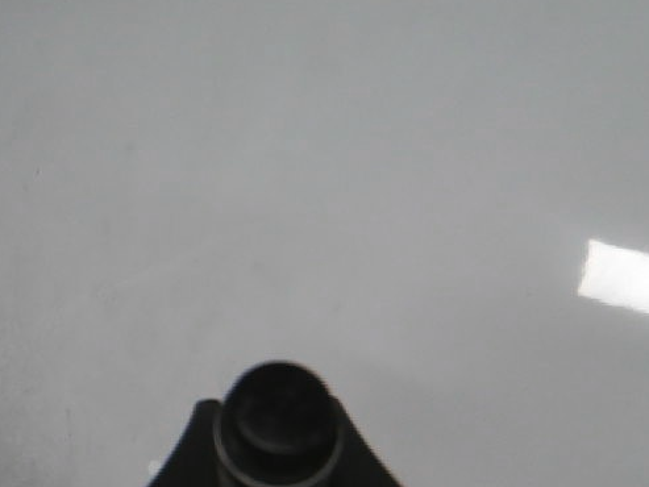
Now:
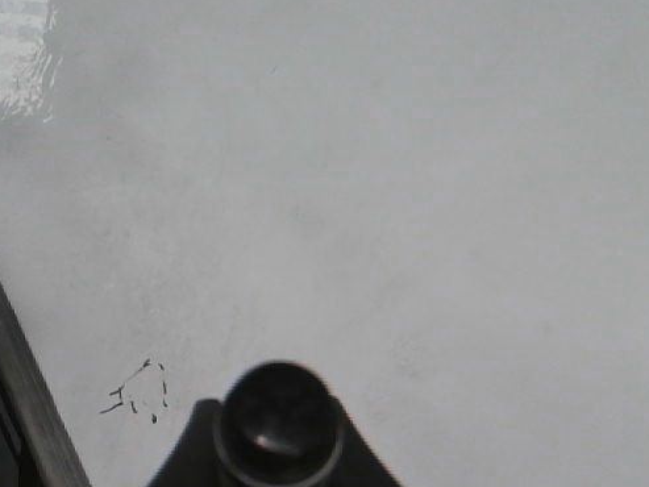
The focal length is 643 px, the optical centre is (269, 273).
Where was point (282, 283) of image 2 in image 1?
[103, 368]
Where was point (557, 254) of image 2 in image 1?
[323, 239]
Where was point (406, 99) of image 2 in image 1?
[157, 154]
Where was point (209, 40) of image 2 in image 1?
out of view
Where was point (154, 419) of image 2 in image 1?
out of view
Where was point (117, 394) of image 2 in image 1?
out of view
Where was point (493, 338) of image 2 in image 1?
[296, 338]
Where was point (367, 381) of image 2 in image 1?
hidden
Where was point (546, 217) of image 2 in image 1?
[304, 210]
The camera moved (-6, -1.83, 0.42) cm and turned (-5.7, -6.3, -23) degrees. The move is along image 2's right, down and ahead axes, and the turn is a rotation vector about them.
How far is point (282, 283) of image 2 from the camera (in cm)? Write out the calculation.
In image 1: (103, 368)
Lens distortion: small
Without the rotation = (103, 368) rotated by (5.7, 6.3, 23) degrees = (165, 247)
Disparity in x = 165 - 282 = -117 px
Pixels from centre = 165 - 269 = -104 px
Depth = (focal length * move right - pixels from centre * move ahead) / disparity = (643 * (-6) - (-104) * 0.42) / (-117) = (-3858 - (-43.68)) / (-117) = -3814.32 / (-117) = 32.6 cm
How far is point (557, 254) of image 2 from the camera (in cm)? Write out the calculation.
In image 1: (323, 239)
Lens distortion: small
Without the rotation = (323, 239) rotated by (5.7, 6.3, 23) degrees = (416, 214)
Disparity in x = 416 - 557 = -141 px
Pixels from centre = 416 - 269 = 147 px
Depth = (focal length * move right - pixels from centre * move ahead) / disparity = (643 * (-6) - 147 * 0.42) / (-141) = (-3858 - 61.74) / (-141) = -3919.74 / (-141) = 27.8 cm
